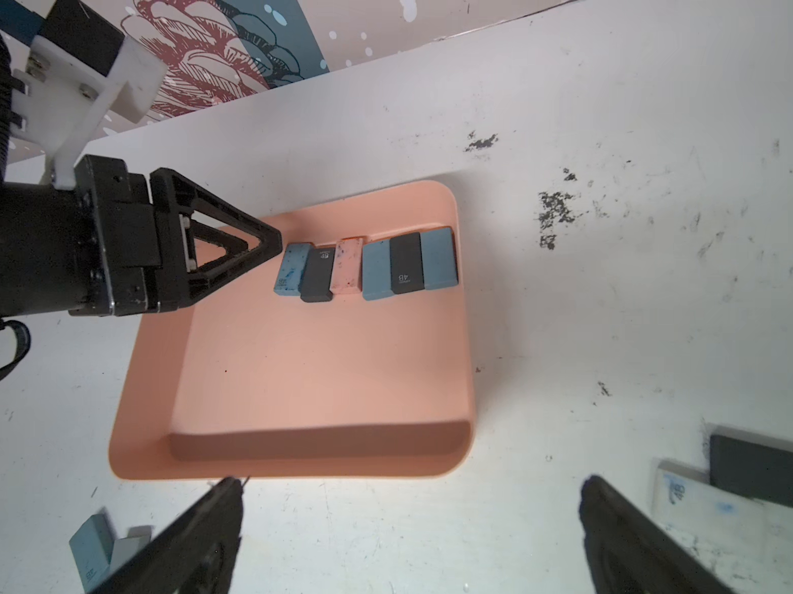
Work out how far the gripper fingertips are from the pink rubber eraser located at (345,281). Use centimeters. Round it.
I estimate 20cm.

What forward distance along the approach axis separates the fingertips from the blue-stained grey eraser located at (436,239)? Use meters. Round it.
About 0.20m, forward only.

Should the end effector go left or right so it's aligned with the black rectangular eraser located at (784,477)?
I'd say right.

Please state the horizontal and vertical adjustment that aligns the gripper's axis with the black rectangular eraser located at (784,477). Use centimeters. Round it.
Go 19cm right and 6cm down.

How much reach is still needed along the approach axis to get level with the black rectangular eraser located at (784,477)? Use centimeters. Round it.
That'd be 5cm.

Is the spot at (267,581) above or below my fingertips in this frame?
The spot at (267,581) appears below the fingertips in the frame.

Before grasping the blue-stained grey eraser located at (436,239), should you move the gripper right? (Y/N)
Y

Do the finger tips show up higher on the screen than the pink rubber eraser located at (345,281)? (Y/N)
N.

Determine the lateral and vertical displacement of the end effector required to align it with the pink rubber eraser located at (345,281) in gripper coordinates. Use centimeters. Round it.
The gripper should go 6cm left and 2cm down.

